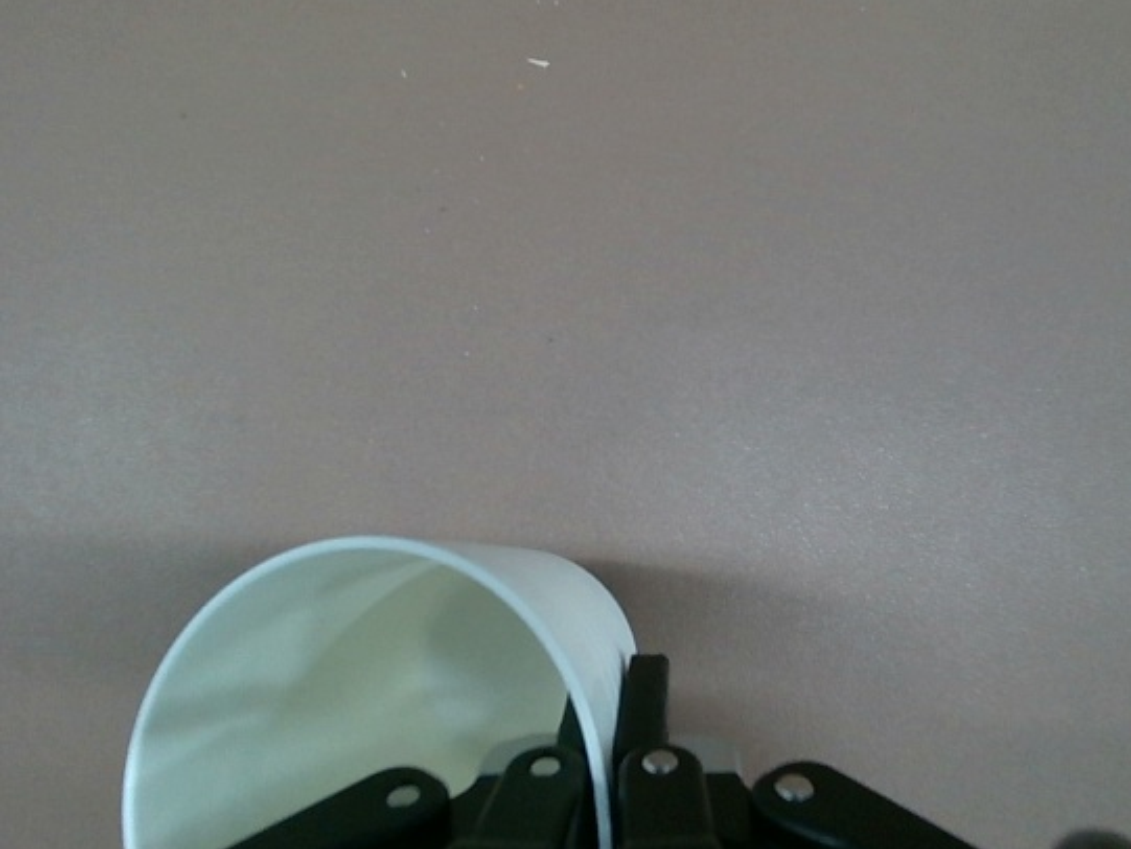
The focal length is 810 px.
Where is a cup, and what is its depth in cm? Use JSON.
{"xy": [360, 657], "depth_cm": 17.7}
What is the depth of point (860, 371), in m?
0.214
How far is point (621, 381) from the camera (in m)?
0.214
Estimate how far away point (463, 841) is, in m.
0.093
